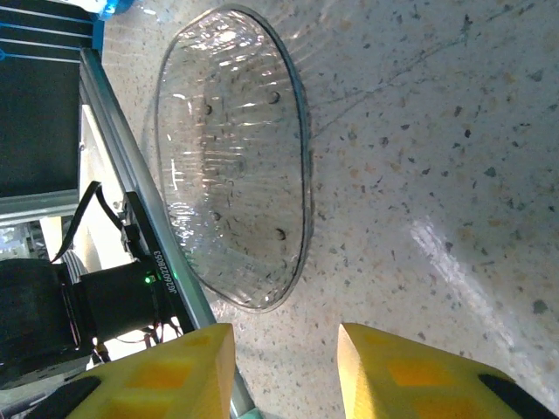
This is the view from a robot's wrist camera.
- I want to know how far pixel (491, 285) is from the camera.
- approximately 3.9 inches
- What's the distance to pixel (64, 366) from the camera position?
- approximately 9.8 inches
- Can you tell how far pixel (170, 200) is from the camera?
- approximately 10.7 inches
